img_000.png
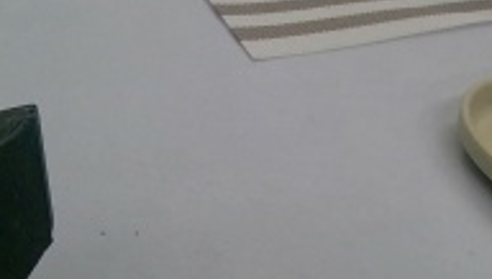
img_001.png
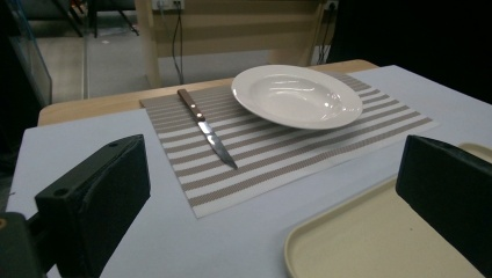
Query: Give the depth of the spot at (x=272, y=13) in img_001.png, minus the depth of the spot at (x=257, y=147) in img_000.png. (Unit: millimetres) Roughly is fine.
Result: 1576
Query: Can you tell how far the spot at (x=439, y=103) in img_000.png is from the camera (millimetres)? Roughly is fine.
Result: 233
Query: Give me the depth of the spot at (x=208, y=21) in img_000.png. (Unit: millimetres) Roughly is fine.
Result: 263
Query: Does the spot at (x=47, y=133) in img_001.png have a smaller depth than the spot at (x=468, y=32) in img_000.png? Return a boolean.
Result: false
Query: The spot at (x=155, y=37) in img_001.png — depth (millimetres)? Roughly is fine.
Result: 1455
